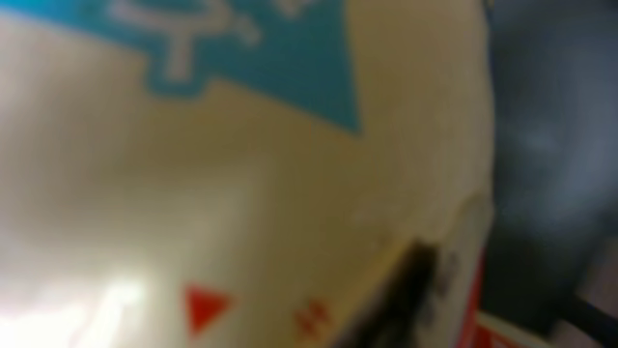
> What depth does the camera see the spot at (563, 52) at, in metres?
Estimated at 0.10 m.
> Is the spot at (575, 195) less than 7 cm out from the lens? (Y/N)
N.
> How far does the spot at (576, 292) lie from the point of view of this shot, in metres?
0.11 m, roughly.
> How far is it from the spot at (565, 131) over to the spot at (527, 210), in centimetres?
3 cm
